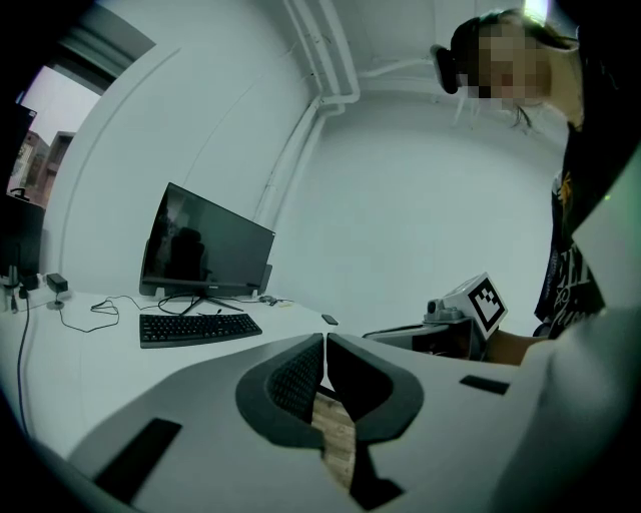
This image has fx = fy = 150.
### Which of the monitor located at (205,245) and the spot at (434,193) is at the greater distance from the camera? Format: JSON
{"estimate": "spot at (434,193)"}

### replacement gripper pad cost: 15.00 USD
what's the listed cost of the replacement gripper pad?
The replacement gripper pad costs 15.00 USD.

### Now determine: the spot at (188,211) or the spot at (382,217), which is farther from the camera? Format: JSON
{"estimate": "spot at (382,217)"}

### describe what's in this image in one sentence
A fisheye view over a closed black gripper shows a white desk with a dark monitor and a black keyboard, and a person in dark clothes with a blurred face on the right next to a device carrying a black-and-white square marker.

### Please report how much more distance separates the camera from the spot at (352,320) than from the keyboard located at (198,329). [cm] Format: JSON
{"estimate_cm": 71.5}

